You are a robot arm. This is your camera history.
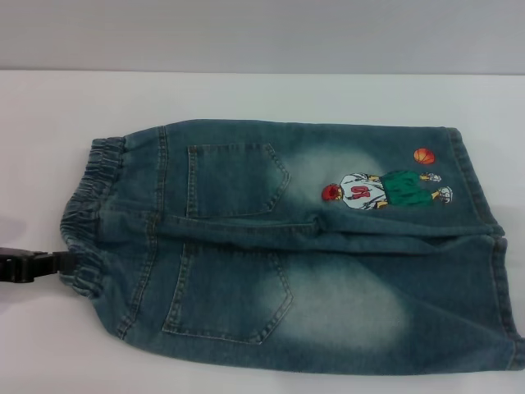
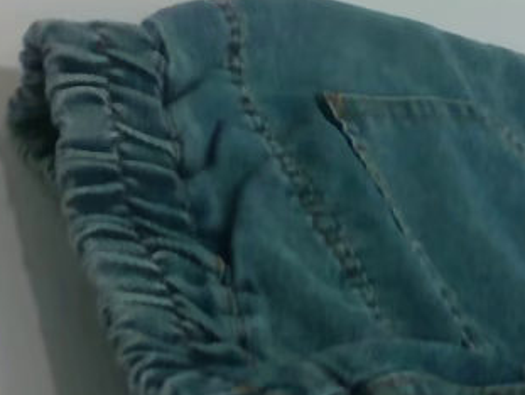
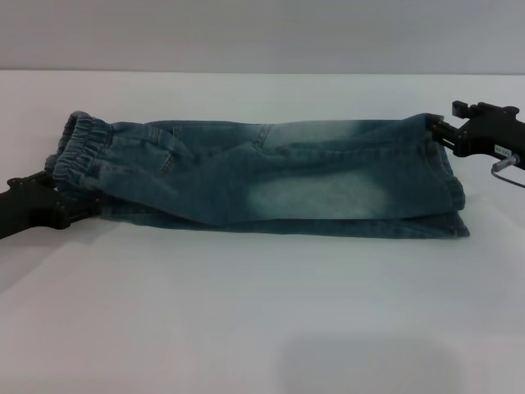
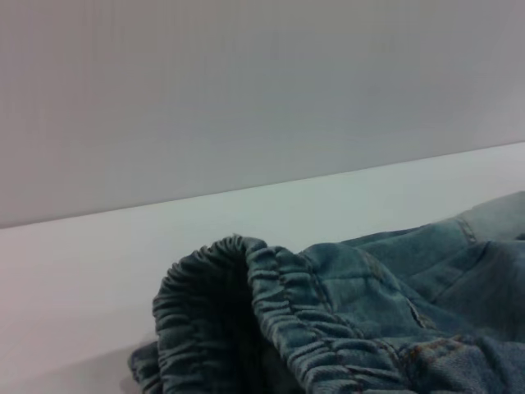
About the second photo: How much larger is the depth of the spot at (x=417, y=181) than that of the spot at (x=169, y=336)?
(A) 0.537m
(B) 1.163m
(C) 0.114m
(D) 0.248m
C
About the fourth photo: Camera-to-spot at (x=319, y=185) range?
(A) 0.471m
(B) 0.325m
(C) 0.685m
A
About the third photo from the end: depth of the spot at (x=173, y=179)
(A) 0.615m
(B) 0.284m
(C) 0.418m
B
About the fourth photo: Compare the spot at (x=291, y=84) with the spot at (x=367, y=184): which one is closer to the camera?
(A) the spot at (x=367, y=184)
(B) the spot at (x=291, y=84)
B
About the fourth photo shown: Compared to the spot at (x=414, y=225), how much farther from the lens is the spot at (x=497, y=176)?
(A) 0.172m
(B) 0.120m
B
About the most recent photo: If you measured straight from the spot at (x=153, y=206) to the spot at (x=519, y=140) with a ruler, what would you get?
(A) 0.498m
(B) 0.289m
A
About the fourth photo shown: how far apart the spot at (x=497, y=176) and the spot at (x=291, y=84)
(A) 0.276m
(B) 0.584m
A
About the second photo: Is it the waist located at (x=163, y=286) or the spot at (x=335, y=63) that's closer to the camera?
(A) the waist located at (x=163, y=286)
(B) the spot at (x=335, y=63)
A
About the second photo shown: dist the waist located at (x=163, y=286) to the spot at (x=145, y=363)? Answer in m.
0.025m
